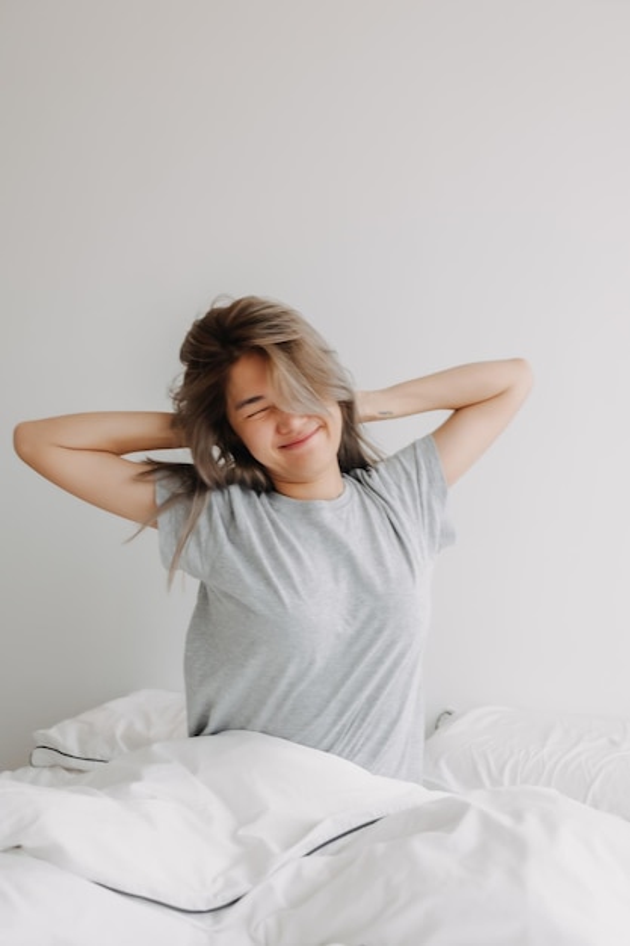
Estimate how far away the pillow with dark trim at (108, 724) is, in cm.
195.3
